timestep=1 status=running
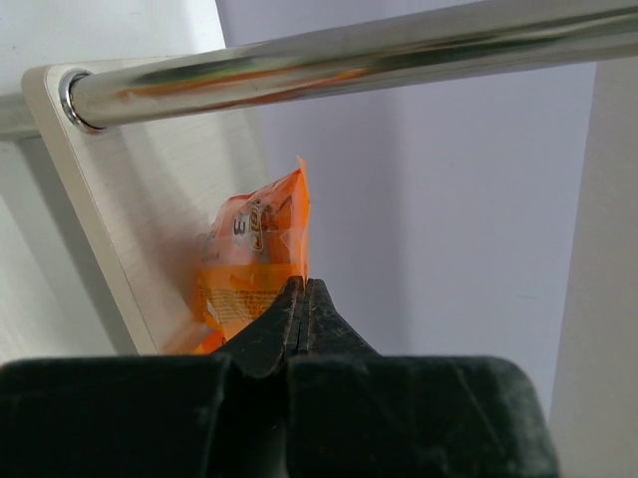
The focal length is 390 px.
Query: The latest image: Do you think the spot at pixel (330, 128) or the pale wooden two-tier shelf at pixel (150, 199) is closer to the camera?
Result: In the comparison between the spot at pixel (330, 128) and the pale wooden two-tier shelf at pixel (150, 199), the closer to the camera is the pale wooden two-tier shelf at pixel (150, 199).
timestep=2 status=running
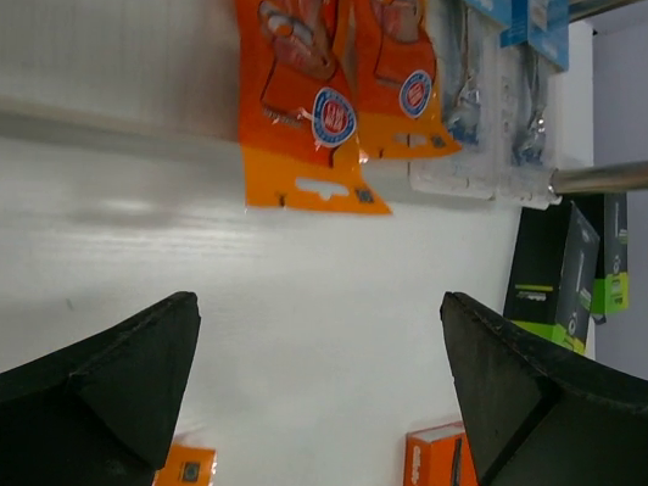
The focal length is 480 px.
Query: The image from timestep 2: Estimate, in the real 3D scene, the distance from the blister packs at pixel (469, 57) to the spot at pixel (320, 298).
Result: The vector from the blister packs at pixel (469, 57) to the spot at pixel (320, 298) has a length of 18.5 cm.
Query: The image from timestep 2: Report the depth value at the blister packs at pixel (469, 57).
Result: The depth of the blister packs at pixel (469, 57) is 30.4 cm.
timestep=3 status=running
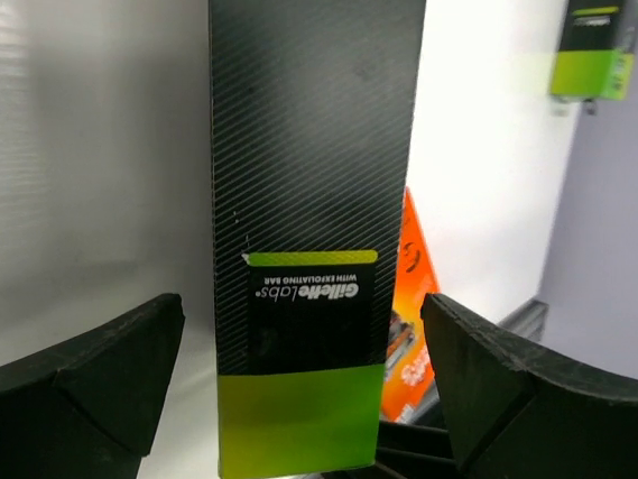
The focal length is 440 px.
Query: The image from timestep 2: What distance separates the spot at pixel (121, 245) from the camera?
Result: In camera coordinates, the spot at pixel (121, 245) has a depth of 23.2 cm.
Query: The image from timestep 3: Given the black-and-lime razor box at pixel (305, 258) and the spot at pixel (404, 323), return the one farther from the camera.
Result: Comparing the black-and-lime razor box at pixel (305, 258) with the spot at pixel (404, 323), the object at greater depth is the spot at pixel (404, 323).
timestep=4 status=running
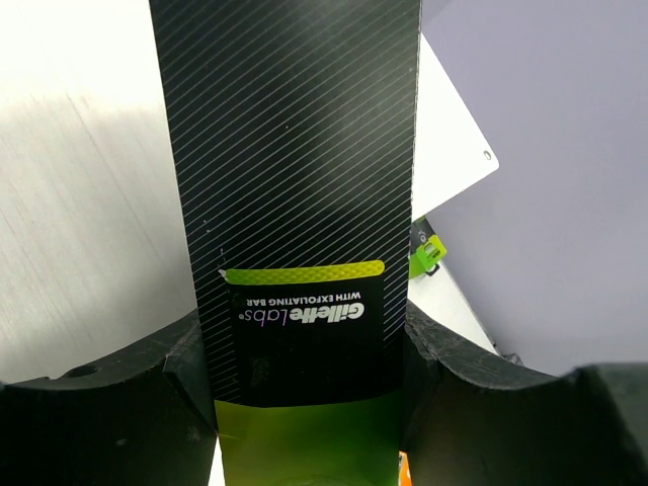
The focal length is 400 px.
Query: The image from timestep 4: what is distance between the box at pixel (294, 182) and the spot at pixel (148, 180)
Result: Straight-line distance, the box at pixel (294, 182) to the spot at pixel (148, 180): 45.5 cm.
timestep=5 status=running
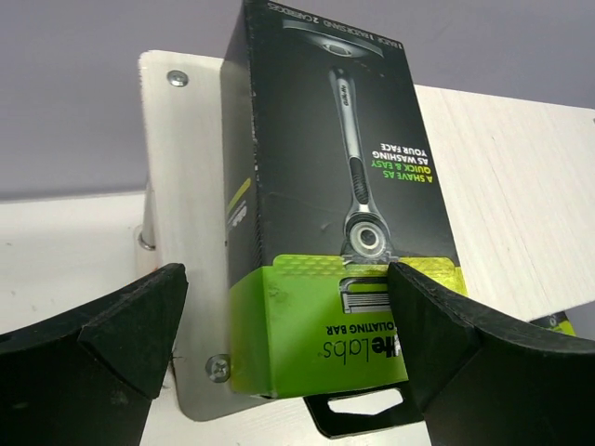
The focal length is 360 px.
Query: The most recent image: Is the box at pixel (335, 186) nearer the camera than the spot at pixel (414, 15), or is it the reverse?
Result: When the box at pixel (335, 186) and the spot at pixel (414, 15) are compared by distance to the camera, the closer is the box at pixel (335, 186).
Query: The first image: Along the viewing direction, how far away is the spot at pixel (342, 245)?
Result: The scene depth at the spot at pixel (342, 245) is 52.6 cm.
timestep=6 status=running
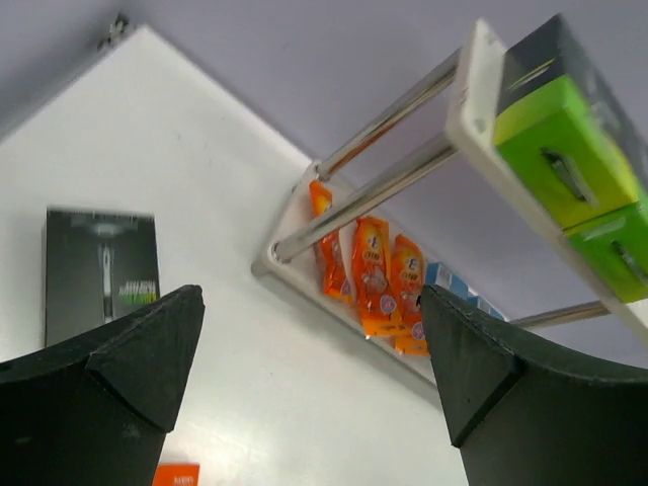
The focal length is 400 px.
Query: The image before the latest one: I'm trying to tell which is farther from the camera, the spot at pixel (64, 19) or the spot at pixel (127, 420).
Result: Of the spot at pixel (64, 19) and the spot at pixel (127, 420), the camera is farther from the spot at pixel (64, 19).
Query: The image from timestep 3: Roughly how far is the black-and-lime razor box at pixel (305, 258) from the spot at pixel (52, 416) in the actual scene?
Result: Measured in 3D, the distance from the black-and-lime razor box at pixel (305, 258) to the spot at pixel (52, 416) is 7.1 cm.
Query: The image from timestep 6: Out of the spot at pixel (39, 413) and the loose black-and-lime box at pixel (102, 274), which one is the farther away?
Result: Between the spot at pixel (39, 413) and the loose black-and-lime box at pixel (102, 274), the greater distance from the camera belongs to the loose black-and-lime box at pixel (102, 274).
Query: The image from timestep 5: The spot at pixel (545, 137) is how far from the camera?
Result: Looking through the camera, the spot at pixel (545, 137) is about 35.6 cm away.
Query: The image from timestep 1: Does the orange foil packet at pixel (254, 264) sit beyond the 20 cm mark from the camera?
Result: no
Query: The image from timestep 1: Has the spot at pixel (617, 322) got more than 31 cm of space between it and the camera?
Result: yes
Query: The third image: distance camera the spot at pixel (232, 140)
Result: The spot at pixel (232, 140) appears at a camera distance of 11.2 cm.
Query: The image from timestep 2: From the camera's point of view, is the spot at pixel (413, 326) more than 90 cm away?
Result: no
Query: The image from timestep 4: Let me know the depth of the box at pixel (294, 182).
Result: As far as I can tell, the box at pixel (294, 182) is 9.0 cm from the camera.
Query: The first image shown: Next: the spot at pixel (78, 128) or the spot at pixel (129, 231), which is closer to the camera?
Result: The nearer to the camera, of the spot at pixel (78, 128) and the spot at pixel (129, 231), is the spot at pixel (78, 128).
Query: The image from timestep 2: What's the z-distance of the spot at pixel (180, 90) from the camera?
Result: The range from the camera to the spot at pixel (180, 90) is 18.8 cm.
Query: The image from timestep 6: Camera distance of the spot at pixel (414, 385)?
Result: From the lens, the spot at pixel (414, 385) is about 63.3 cm away.
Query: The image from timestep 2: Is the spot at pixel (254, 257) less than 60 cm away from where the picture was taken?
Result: yes
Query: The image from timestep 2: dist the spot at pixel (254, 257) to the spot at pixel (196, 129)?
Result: Measured point to point, the spot at pixel (254, 257) and the spot at pixel (196, 129) are 10.7 cm apart.
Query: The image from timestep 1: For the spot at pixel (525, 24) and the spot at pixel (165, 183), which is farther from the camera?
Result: Given the spot at pixel (525, 24) and the spot at pixel (165, 183), the farther one from the lens is the spot at pixel (165, 183).
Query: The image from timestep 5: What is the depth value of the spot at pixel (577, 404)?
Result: The spot at pixel (577, 404) sits 5.3 cm from the camera.
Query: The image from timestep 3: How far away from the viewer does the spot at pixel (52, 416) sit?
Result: From the lens, the spot at pixel (52, 416) is about 7.6 cm away.
